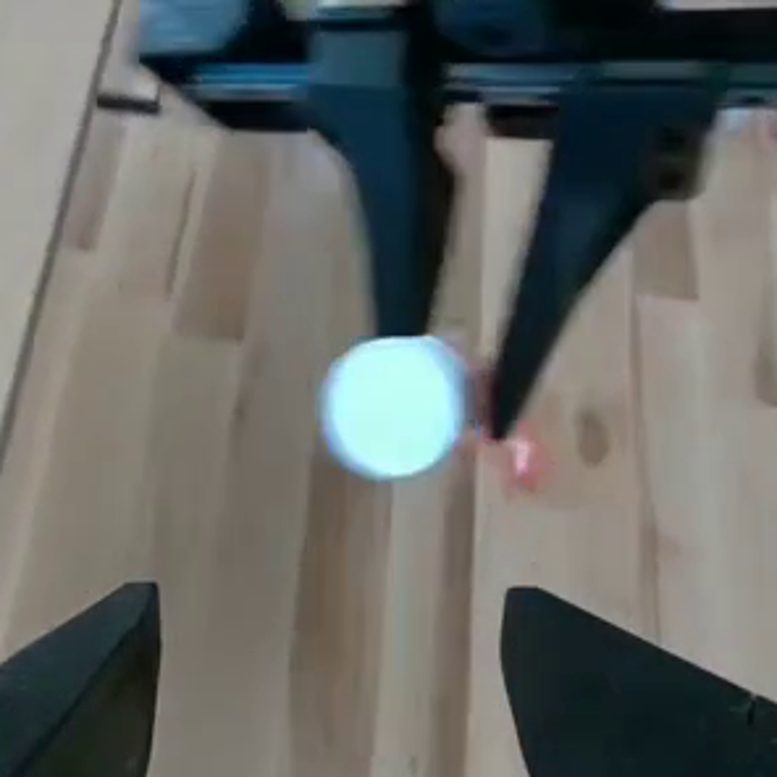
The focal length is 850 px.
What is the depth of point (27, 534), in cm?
42.1
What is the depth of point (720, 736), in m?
0.068
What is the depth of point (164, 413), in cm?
45.0
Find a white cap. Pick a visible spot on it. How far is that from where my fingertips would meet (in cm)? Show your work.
Where the fingertips would meet: pixel (349, 628), depth ≈ 11.0 cm
White cap: pixel (397, 379), depth ≈ 15.9 cm
Forward = object depth - fingertip depth = 15.9 - 11.0 = 4.9 cm
Right of the fingertips ≈ 1.4 cm
Down from the fingertips ≈ -3.8 cm
Total distance = sqrt(forward^2 + right^2 + down^2) = sqrt(4.9^2 + 1.4^2 + (-3.8)^2) = 6.4 cm
